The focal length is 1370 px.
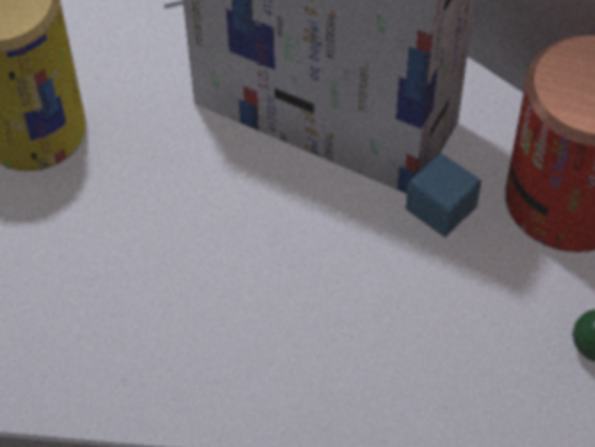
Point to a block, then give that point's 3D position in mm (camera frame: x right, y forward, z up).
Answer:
(442,195), at (82, 788, 16)

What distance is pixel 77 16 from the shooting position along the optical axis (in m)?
0.904

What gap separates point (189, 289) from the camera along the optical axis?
2.590ft

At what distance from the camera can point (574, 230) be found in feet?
2.554

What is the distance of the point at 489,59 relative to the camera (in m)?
0.867

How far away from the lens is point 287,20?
74.8 centimetres

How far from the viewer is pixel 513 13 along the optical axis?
81.9 centimetres

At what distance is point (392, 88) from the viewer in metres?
0.749

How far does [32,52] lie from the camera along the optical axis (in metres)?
0.746
